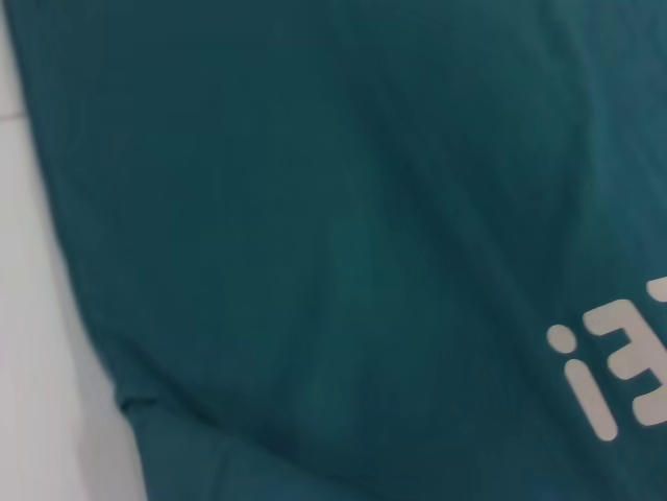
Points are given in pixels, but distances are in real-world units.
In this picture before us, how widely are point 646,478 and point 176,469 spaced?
0.602ft

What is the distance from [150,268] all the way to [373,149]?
4.77 inches

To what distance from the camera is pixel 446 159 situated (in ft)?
1.029

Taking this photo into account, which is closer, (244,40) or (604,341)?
(604,341)

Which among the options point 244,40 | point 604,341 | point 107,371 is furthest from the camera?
point 244,40

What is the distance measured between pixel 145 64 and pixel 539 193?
0.201 m

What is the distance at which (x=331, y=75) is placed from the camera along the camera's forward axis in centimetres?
32.6

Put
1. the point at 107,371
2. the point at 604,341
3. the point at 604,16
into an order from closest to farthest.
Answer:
the point at 107,371, the point at 604,341, the point at 604,16

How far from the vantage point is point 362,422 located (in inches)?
9.62

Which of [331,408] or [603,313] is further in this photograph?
[603,313]

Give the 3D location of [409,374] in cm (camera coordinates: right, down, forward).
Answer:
(3.4, 4.9, 25.8)

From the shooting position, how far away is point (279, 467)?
0.229m

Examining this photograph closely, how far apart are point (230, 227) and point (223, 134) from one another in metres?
0.050

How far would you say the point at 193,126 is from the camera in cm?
29.5

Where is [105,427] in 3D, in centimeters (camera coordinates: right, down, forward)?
(-7.9, 6.2, 23.1)

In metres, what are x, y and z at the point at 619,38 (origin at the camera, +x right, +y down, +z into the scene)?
(0.175, -0.129, 0.382)

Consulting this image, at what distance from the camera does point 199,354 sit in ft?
0.796

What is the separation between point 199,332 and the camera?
0.247 meters

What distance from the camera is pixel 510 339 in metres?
0.273

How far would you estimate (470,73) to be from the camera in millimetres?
345

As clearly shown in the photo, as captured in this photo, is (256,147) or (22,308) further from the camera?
(256,147)

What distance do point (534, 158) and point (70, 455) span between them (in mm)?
249

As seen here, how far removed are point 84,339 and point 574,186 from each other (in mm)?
239
